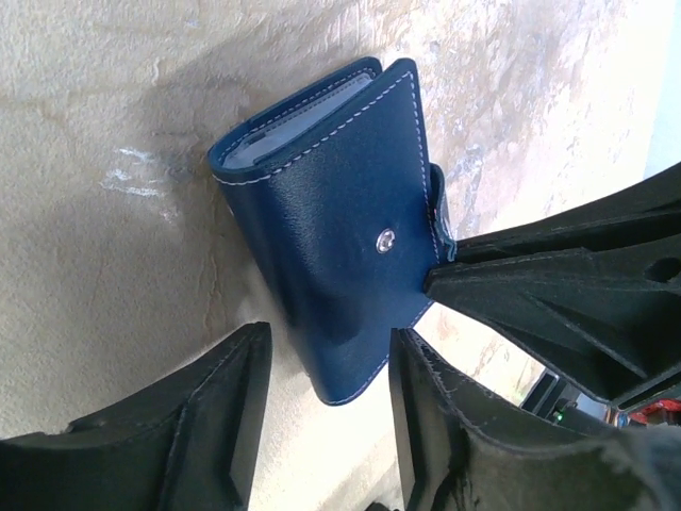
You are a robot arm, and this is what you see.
farthest of the spot at pixel column 458, row 145 and the spot at pixel column 184, row 282: spot at pixel column 458, row 145
depth order the spot at pixel column 501, row 68 vs the spot at pixel column 677, row 382 - farther: spot at pixel column 501, row 68
nearer of the spot at pixel column 170, row 454 and the spot at pixel column 222, row 483: spot at pixel column 170, row 454
